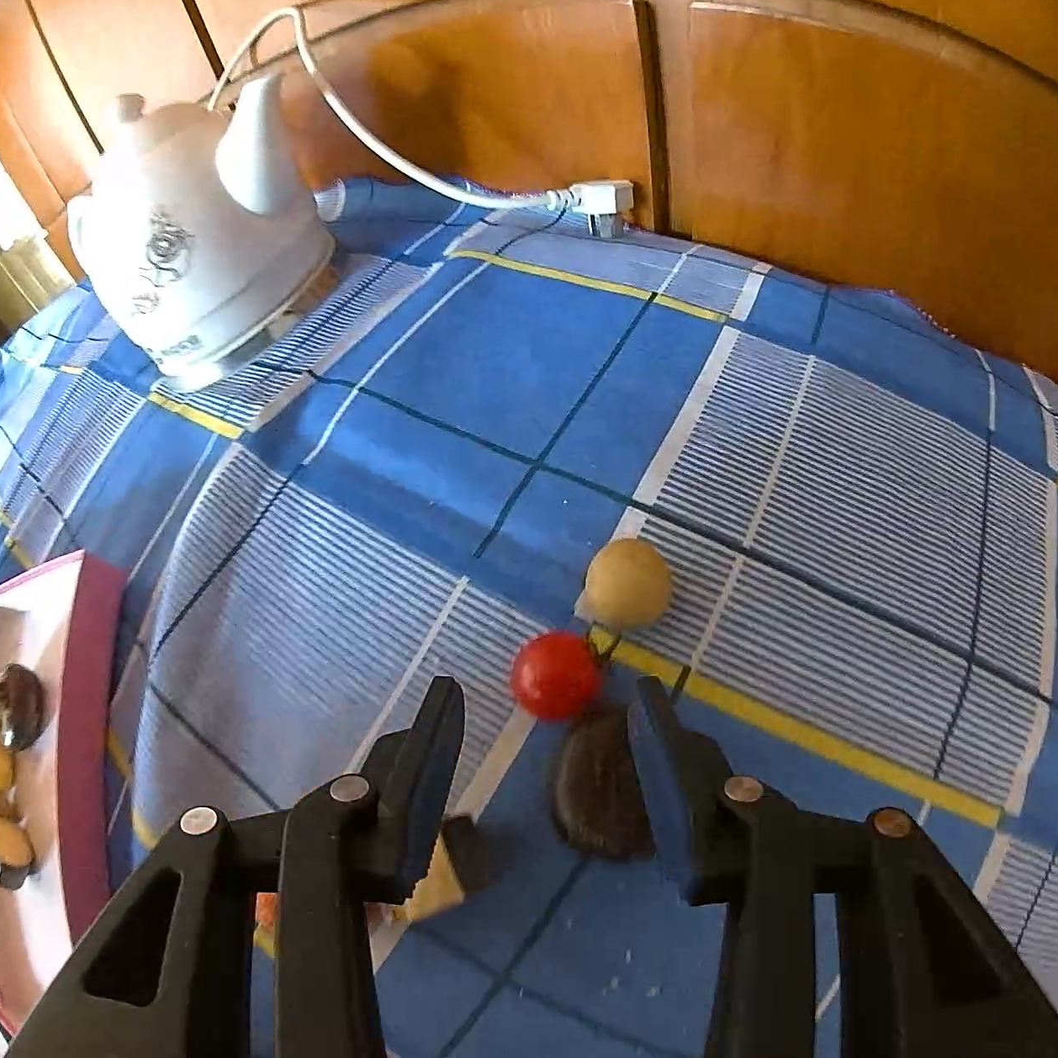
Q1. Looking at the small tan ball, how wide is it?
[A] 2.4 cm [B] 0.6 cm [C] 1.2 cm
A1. A

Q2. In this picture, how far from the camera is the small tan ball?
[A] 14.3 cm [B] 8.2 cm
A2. A

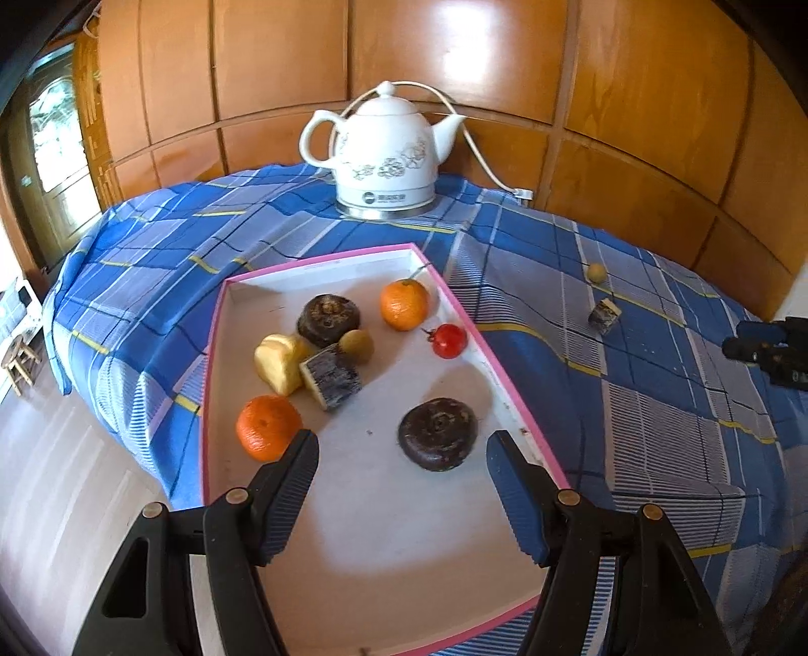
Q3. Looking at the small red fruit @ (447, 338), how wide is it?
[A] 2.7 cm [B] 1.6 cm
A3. A

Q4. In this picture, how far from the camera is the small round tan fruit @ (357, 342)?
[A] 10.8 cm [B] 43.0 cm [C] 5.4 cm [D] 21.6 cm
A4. D

